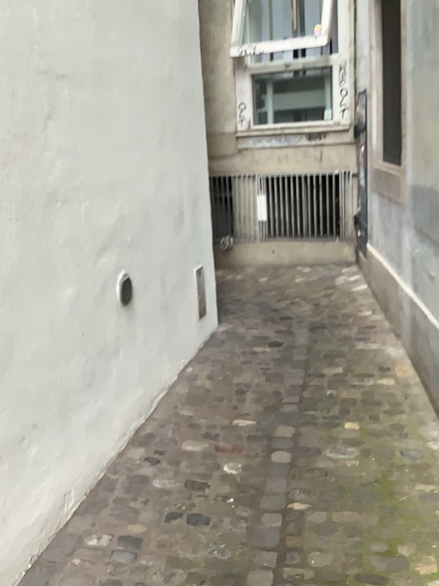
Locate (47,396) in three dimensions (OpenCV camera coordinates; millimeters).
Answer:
(-622, 371, 2595)

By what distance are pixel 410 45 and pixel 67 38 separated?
1.66 meters

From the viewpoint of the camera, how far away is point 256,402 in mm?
3582

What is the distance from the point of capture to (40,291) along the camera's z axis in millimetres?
2547

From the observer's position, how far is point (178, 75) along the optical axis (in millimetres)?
4061

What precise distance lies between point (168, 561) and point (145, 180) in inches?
71.7

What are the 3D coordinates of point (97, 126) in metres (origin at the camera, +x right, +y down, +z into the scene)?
(-0.51, -0.69, 2.99)

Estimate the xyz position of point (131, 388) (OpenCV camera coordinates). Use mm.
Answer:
(-408, 446, 3347)

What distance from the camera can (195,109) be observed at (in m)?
4.38

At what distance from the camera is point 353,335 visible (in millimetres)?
4388

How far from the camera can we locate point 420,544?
2469 mm

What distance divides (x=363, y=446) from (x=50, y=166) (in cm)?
173

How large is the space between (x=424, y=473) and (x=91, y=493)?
132 centimetres

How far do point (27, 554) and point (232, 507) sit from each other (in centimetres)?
77

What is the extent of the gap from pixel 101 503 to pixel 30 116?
1.47 metres

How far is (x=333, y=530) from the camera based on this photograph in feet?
8.44

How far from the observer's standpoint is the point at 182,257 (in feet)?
13.4

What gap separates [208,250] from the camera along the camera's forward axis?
4683mm
